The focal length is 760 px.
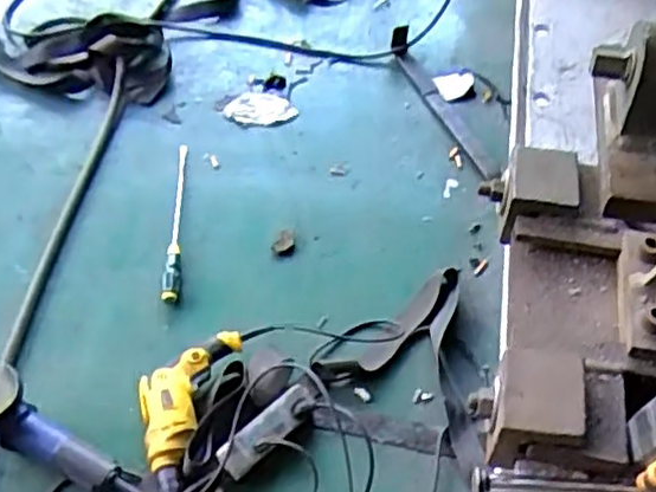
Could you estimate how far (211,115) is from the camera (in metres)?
1.72

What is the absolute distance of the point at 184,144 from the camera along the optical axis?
1.64 meters

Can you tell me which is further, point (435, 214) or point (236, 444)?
point (435, 214)

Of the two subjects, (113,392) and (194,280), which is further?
(194,280)

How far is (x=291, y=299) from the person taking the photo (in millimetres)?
1356

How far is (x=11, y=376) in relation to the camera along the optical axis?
1.18 m

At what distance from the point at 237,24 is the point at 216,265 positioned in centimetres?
75.2

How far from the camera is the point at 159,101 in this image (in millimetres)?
1668

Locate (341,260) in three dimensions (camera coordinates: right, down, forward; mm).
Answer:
(26, 28, 1416)

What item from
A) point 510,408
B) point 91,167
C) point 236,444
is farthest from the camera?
point 91,167

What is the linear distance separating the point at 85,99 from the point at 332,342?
83.8cm

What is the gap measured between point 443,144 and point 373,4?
49.2 cm

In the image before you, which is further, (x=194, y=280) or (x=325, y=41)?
(x=325, y=41)

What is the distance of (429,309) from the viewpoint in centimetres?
133.8

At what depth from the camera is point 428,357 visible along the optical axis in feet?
4.21

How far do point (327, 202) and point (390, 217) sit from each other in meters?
0.13

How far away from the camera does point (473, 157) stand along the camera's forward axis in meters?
1.59

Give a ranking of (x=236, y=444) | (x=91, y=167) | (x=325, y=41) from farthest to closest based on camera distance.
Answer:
(x=325, y=41) > (x=91, y=167) > (x=236, y=444)

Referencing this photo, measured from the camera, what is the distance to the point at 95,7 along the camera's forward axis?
6.924 ft

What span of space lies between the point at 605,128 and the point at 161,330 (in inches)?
37.69

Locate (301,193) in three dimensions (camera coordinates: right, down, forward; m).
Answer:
(-0.052, -0.104, 1.526)

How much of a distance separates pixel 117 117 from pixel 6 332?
22.29 inches

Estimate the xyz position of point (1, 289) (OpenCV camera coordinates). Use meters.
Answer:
(-0.585, 0.079, 1.411)
